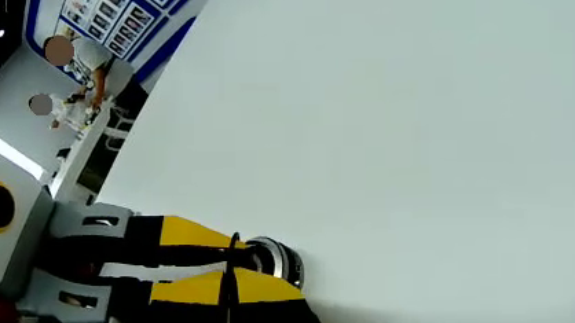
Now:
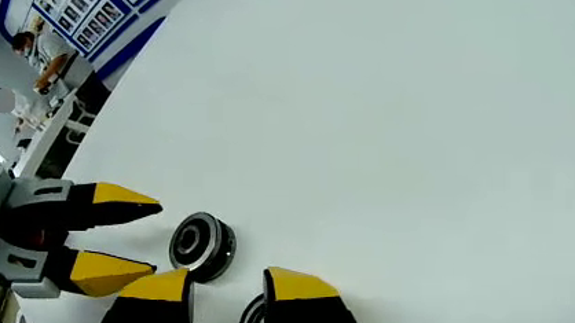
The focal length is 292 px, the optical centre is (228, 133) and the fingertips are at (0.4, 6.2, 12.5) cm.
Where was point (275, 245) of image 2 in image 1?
[335, 264]
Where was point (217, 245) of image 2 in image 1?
[285, 273]
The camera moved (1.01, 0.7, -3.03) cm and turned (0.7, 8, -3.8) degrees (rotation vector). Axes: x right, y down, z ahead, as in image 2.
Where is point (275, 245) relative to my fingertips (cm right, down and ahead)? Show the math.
Same point in image 1: (335, 264)
Lens distortion: too large to triangulate
Estimated depth ≈ 15.4 cm
Right of the camera ≈ 2.7 cm
Down from the camera ≈ 6.3 cm
From the fingertips = (right, down, depth) - fingertips = (2.7, 6.3, 15.4) - (0.4, 6.2, 12.5) = (2.3, 0.1, 2.9) cm
Between the fingers? no
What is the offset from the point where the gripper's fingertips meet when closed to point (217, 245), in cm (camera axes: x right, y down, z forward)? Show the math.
Same point in image 1: (285, 273)
Lens distortion: too large to triangulate
Estimated depth ≈ 16.0 cm
Right of the camera ≈ -0.6 cm
Down from the camera ≈ 6.5 cm
From the fingertips = (right, down, depth) - fingertips = (-0.6, 6.5, 16.0) - (0.4, 6.2, 12.5) = (-1.0, 0.3, 3.5) cm
Between the fingers? no
